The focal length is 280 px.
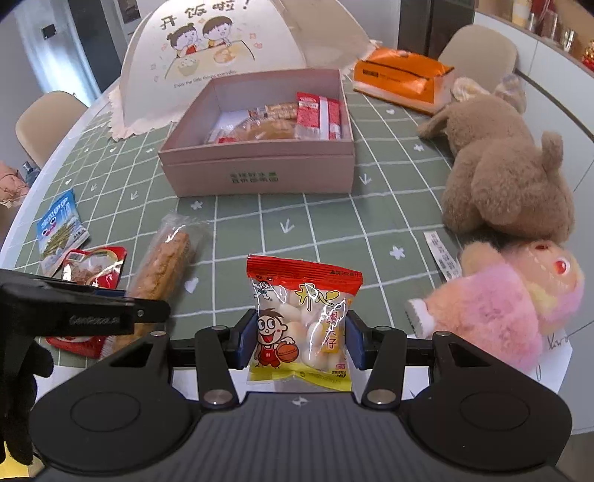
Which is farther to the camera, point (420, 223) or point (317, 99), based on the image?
point (317, 99)

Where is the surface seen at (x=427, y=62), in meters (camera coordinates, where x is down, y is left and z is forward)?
(-0.292, -0.194, 0.324)

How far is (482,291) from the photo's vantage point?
175 millimetres

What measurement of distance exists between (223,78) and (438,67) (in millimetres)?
330

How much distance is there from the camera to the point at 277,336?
128 millimetres

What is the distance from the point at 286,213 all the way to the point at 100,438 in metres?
0.256

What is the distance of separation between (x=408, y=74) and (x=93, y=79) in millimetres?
3639

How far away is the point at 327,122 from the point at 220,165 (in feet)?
0.517

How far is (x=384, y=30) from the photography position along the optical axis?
155.5 cm

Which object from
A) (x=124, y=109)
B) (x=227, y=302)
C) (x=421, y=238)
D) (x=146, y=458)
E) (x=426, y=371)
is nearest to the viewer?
(x=146, y=458)

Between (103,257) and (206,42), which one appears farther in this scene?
(206,42)

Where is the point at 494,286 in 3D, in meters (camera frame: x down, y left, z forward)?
(0.026, -0.144, 0.170)

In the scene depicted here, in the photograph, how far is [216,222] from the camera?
27.6 cm

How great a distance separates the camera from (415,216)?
26.8cm

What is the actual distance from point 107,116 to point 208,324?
62.9 cm

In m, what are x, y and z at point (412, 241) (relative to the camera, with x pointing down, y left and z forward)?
(-0.009, -0.105, 0.252)

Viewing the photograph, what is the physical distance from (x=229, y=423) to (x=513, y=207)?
0.227 m

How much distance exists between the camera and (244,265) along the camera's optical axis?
0.247m

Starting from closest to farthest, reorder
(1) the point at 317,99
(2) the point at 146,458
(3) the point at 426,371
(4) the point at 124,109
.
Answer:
(2) the point at 146,458 → (3) the point at 426,371 → (1) the point at 317,99 → (4) the point at 124,109

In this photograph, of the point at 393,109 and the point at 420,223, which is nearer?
the point at 420,223

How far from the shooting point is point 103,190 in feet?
1.080

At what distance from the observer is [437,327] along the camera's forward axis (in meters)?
0.184

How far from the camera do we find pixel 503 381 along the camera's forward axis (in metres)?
0.053
